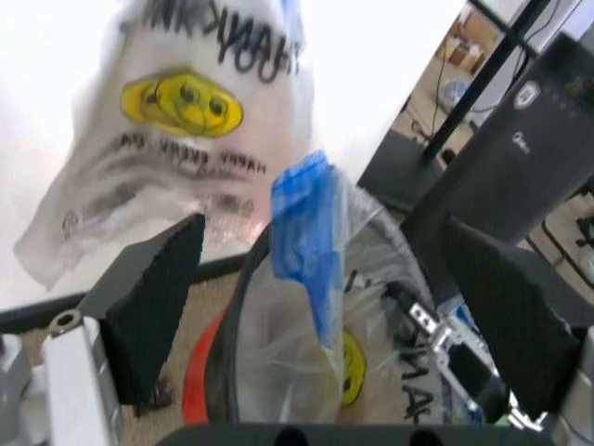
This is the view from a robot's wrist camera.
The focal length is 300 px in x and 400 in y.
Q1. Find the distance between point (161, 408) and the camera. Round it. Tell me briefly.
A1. The range from the camera to point (161, 408) is 52 cm.

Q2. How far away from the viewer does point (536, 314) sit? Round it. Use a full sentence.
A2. Relative to the camera, point (536, 314) sits at a depth of 8 cm.

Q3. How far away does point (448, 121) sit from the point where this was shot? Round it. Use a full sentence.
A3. From where the picture was taken, point (448, 121) is about 144 cm away.

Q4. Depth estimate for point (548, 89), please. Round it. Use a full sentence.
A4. In this image, the depth of point (548, 89) is roughly 60 cm.

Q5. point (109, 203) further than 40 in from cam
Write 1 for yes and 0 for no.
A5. 0

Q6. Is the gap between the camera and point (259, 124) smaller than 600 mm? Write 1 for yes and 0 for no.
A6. 1

